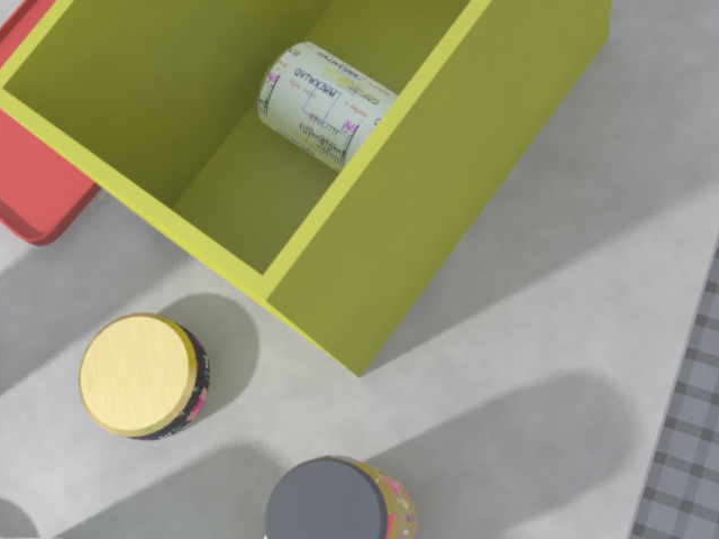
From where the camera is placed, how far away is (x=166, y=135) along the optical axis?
0.659 m

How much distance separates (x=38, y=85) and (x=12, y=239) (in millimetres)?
238

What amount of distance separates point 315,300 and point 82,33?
0.199 metres

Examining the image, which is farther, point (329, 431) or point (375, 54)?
point (375, 54)

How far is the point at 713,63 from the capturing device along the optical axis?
0.668 metres

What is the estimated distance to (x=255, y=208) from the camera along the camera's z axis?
70.4 centimetres

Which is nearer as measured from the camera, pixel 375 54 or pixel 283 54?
pixel 283 54

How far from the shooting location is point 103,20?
54.6cm

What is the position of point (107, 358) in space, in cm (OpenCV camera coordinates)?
(-17.1, 6.1, 66.0)

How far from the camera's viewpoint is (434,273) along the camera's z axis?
66.3 centimetres

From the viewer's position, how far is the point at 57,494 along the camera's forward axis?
0.678m

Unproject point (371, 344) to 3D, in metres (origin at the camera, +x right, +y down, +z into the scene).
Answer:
(0.008, 0.049, 0.634)

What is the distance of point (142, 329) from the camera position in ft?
2.168

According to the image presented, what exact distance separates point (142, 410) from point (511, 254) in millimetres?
270

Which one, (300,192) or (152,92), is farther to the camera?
(300,192)

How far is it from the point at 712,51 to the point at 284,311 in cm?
38.4

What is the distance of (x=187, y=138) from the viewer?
2.236 ft
